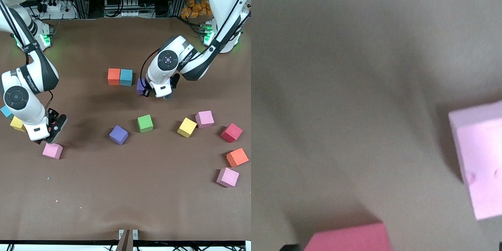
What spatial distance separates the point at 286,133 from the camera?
10.49 inches

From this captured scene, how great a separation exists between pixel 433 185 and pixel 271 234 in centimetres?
13.9

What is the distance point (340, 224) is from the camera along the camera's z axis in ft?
0.906

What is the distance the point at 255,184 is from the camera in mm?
278

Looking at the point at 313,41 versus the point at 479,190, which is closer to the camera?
the point at 479,190

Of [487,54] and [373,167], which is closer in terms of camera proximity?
[487,54]

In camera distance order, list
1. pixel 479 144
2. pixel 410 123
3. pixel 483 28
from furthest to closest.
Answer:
pixel 410 123, pixel 483 28, pixel 479 144

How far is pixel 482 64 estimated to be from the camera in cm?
23.5

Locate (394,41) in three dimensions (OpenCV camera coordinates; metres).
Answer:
(0.013, -0.061, 0.241)

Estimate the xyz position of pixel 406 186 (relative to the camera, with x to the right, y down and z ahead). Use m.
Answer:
(0.024, 0.048, 0.262)

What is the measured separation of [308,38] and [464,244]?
0.655ft

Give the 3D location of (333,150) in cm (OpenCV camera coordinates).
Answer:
(-3.2, 1.9, 26.4)

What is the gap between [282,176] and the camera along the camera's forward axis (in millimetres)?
274

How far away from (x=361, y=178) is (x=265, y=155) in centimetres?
7.6

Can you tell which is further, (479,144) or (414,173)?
(414,173)

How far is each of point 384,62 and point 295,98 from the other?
72mm

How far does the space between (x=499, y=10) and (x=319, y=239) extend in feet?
0.712

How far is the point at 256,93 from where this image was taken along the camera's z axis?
263mm

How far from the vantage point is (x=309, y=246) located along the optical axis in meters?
0.261

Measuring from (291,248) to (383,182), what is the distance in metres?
0.123

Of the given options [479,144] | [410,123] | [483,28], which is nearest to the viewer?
[479,144]

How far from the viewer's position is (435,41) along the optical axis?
23.7cm

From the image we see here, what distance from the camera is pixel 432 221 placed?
0.868 feet
